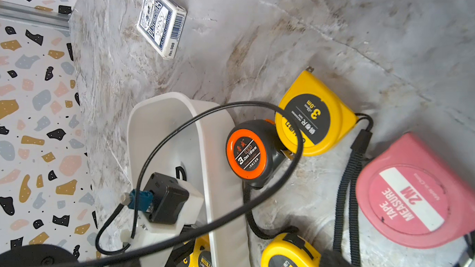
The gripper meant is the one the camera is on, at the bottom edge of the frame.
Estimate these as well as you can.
Operator: Determine whether the orange-and-black tape measure at x=246, y=152 is positioned to the right of the gripper in the frame.
Robot: Yes
Operator: Report the distance the orange-and-black tape measure at x=246, y=152 lies ahead of the fingertips along the gripper's heading. Give it in m. Just the number.
Robot: 0.122
